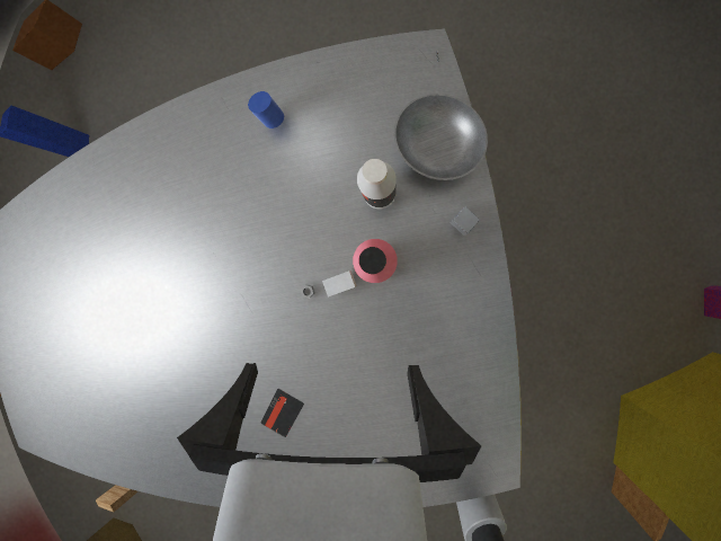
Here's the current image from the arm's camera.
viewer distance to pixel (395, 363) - 52.3 cm.
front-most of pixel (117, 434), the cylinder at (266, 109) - The cylinder at (266, 109).
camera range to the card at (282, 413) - 54.5 cm.
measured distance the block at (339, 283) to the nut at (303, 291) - 6.6 cm.
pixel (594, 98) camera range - 130.6 cm.
